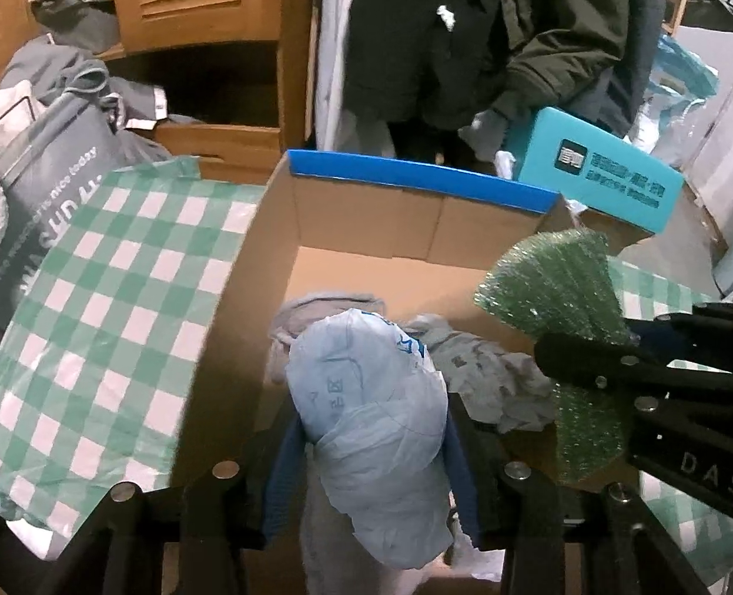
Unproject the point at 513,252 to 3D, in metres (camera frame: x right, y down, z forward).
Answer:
(0.059, -0.018, 0.136)

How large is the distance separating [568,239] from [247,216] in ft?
1.03

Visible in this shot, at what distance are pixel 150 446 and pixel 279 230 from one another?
0.21 meters

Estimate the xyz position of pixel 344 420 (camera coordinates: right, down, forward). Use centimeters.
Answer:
(-0.6, 3.4, 9.4)

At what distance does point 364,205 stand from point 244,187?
6.53 inches

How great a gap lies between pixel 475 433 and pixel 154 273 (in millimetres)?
340

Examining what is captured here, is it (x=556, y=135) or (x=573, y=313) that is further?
(x=556, y=135)

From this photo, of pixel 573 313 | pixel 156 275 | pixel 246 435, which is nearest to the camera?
pixel 573 313

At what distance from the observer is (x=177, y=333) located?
292 mm

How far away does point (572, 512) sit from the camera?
0.06m

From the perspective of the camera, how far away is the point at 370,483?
0.305 ft

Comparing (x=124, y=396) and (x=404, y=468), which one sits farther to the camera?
(x=124, y=396)

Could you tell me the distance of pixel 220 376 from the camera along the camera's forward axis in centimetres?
18.4

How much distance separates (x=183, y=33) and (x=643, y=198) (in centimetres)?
91.8

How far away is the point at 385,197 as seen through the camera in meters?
0.29

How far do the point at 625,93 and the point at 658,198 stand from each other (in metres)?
0.21

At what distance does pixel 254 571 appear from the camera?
18.5 cm

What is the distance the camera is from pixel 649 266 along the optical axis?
3.057 ft

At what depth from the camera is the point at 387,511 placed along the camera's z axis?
0.319 ft

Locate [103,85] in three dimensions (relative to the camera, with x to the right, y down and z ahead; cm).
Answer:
(-36.2, -29.5, 33.0)

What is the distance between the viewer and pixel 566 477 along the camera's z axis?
5.08 inches

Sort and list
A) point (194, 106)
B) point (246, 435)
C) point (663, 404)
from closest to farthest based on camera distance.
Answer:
point (663, 404) → point (246, 435) → point (194, 106)

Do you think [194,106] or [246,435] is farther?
[194,106]
